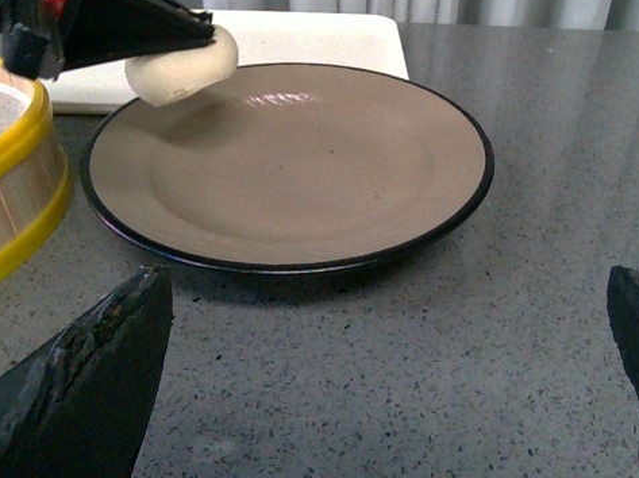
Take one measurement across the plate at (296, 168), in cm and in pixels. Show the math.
Real size ≈ 20.8 cm
Edge pixels: (81, 168), (492, 168)
Size in the image = 492 - 81 = 411 px
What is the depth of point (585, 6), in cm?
67.0
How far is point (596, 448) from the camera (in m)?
0.199
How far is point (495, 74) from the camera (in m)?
0.538
